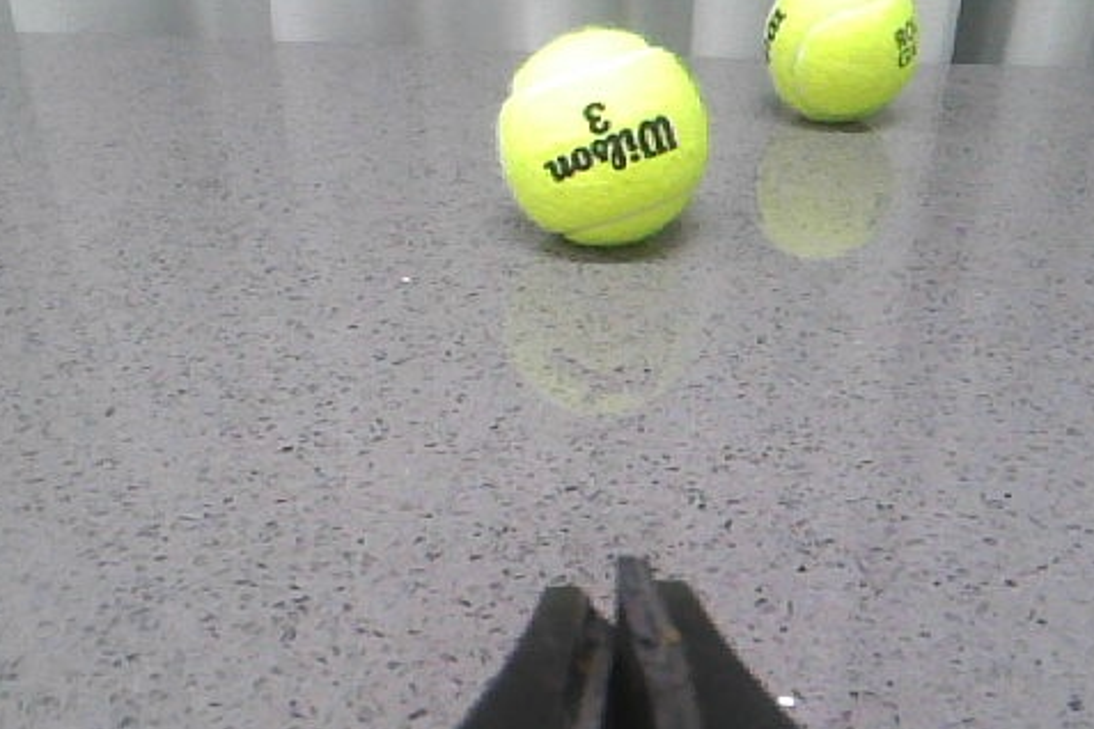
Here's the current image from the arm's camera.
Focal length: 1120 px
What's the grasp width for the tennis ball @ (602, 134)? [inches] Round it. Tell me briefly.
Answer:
The width across the tennis ball @ (602, 134) works out to 3 in.
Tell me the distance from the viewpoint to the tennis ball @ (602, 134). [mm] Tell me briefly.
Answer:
Seen from the camera, the tennis ball @ (602, 134) lies at a depth of 343 mm.
